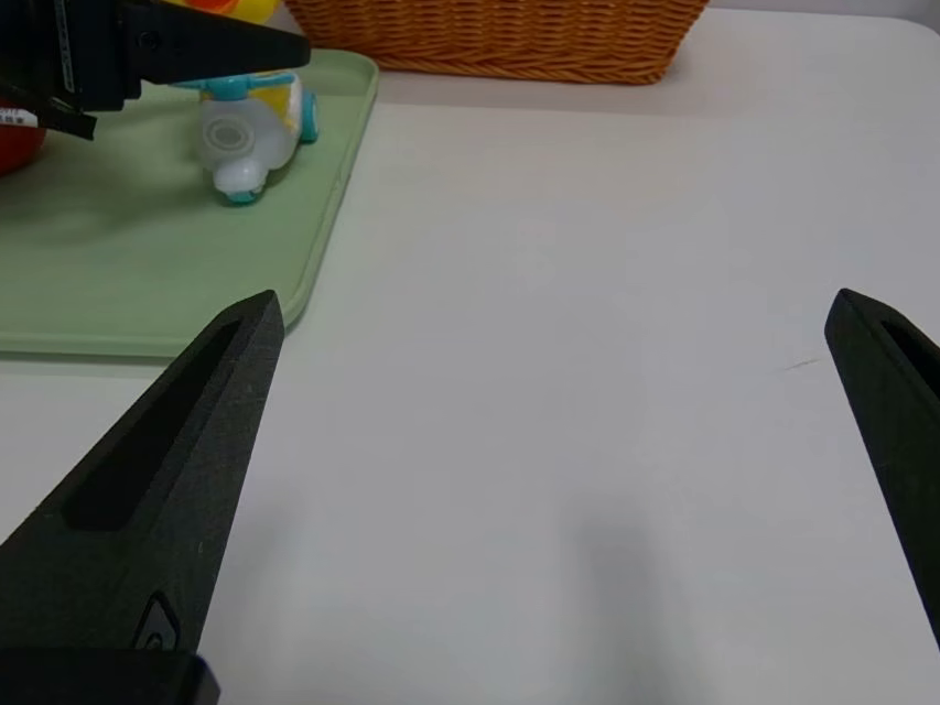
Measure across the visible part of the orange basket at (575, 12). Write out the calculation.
Real span ≈ 23.7 cm
Edge pixels: (293, 13), (699, 13)
Span in the image = 699 − 293 = 406 px
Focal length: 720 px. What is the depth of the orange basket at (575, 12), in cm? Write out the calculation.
Distance from the camera = focal length × real span ÷ span in the image = 720 × 23.7 ÷ 406 = 42.0 cm
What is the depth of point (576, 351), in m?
0.27
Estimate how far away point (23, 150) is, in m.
0.33
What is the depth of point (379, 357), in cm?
26.5
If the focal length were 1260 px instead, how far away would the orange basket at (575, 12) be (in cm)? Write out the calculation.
Distance from the camera = focal length × real span ÷ span in the image = 1260 × 23.7 ÷ 406 = 73.6 cm
